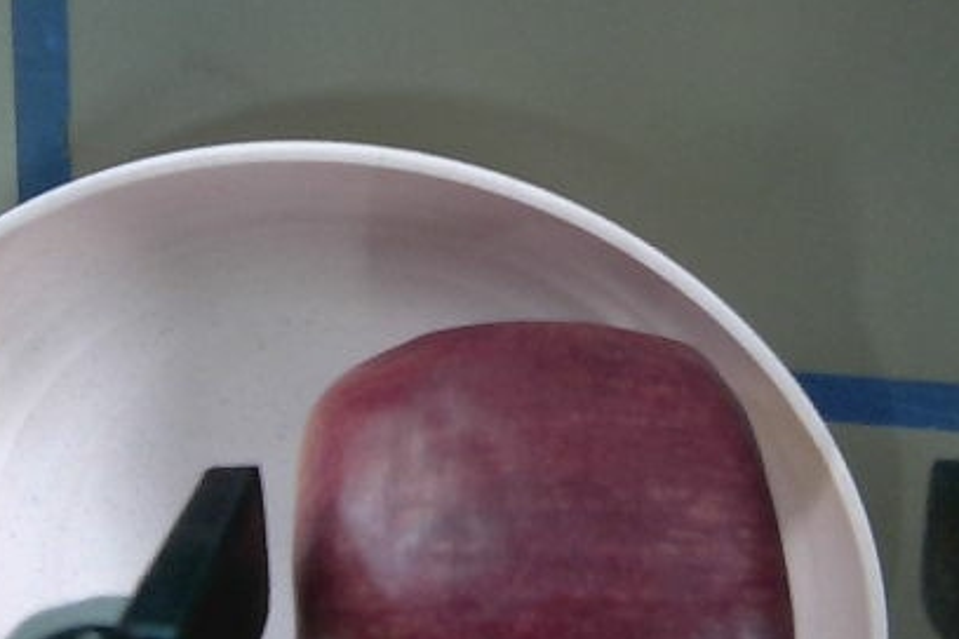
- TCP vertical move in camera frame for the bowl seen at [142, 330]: up
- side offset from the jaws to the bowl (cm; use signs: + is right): -8.1
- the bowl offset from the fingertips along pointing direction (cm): 4.4
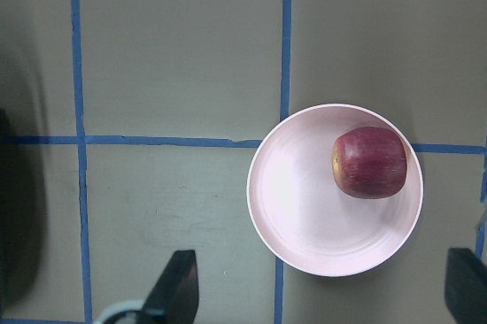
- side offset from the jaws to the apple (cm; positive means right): 5.9
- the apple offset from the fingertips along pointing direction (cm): 25.2
